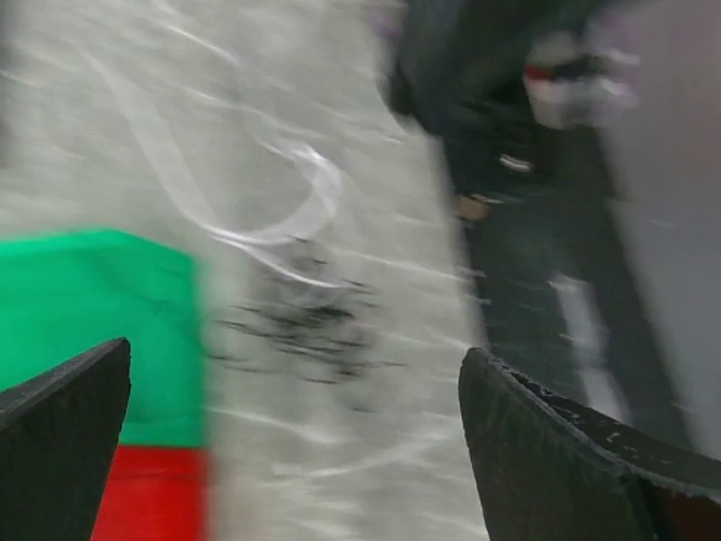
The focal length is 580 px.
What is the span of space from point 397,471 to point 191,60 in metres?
0.360

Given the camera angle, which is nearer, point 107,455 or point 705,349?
point 107,455

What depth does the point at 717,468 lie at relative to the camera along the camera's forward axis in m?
0.077

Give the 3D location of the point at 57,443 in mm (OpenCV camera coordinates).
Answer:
(-58, 33, 103)

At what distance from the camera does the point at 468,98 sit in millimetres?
126

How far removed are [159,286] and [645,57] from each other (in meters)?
0.420

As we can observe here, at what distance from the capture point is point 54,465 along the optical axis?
10.2 centimetres

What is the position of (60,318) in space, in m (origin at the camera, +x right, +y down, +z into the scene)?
(-0.206, 0.033, 0.378)

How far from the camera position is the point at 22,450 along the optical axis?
91 millimetres

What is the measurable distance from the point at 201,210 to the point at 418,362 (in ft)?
0.627

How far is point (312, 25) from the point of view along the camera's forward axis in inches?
19.29

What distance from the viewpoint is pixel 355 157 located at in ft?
1.442

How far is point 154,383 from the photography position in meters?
0.364

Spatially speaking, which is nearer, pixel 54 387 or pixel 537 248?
pixel 54 387

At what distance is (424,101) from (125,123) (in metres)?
0.389

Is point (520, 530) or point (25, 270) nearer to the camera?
point (520, 530)

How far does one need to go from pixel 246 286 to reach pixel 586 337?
230 mm

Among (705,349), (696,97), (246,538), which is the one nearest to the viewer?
(246,538)

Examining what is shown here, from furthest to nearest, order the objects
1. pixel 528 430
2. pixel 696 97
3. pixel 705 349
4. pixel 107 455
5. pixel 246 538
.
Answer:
pixel 696 97, pixel 705 349, pixel 246 538, pixel 107 455, pixel 528 430

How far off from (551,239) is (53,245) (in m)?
0.325

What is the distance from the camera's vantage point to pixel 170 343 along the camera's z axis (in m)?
0.331

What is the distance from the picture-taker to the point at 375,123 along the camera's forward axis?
1.484 ft

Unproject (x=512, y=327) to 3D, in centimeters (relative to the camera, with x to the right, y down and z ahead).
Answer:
(10.0, 3.8, 39.0)
